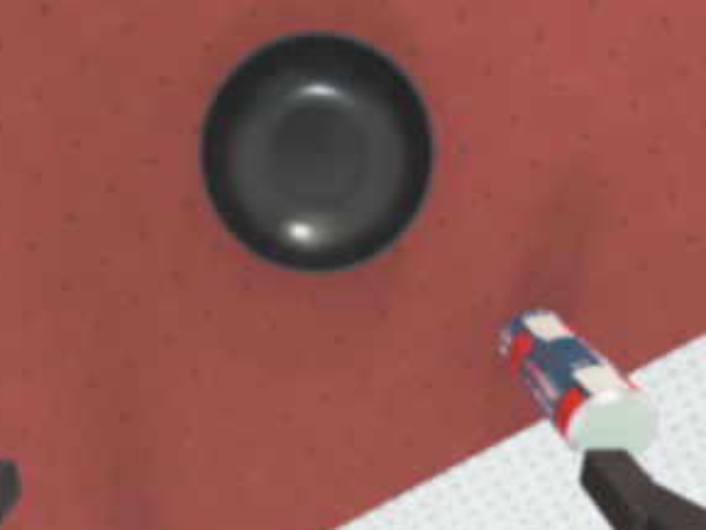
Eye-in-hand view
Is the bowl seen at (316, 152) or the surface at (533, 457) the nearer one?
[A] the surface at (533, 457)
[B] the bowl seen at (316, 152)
B
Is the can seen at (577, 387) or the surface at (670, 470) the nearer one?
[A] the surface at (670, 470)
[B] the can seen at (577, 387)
B
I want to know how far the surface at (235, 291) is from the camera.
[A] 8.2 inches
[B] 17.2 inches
B
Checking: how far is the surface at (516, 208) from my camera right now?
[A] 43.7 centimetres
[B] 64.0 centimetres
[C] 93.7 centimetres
A
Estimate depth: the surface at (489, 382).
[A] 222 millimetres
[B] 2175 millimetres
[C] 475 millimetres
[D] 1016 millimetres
C
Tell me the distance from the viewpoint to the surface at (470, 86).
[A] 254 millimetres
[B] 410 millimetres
B
